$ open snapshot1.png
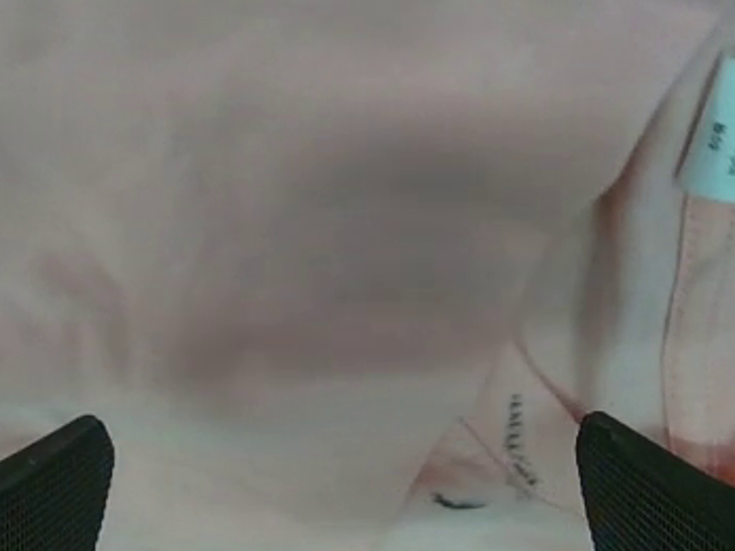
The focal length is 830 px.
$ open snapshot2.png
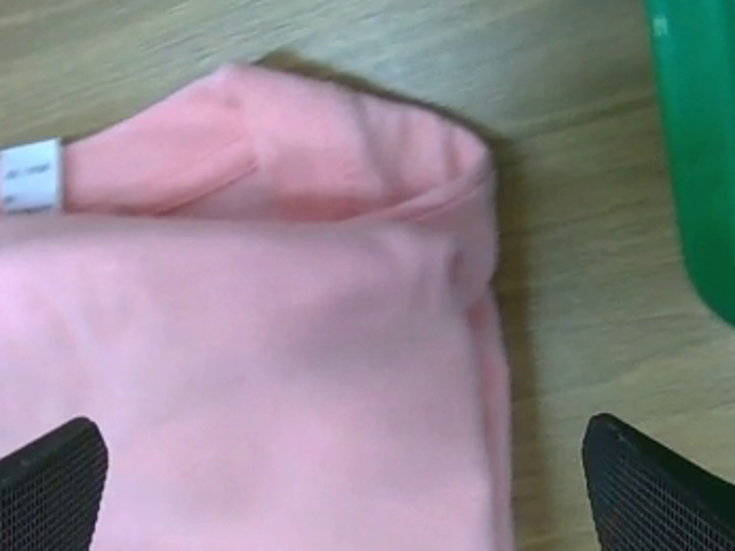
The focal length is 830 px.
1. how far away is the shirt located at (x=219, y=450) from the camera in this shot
It's 8.6 inches away.
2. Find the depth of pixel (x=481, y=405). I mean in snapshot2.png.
That's 7.9 inches.
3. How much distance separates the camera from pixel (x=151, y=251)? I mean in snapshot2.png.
Maybe 7.7 inches.
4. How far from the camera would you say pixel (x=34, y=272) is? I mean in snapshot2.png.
Looks like 8.0 inches.
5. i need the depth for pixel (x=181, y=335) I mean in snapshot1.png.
7.3 inches, roughly.
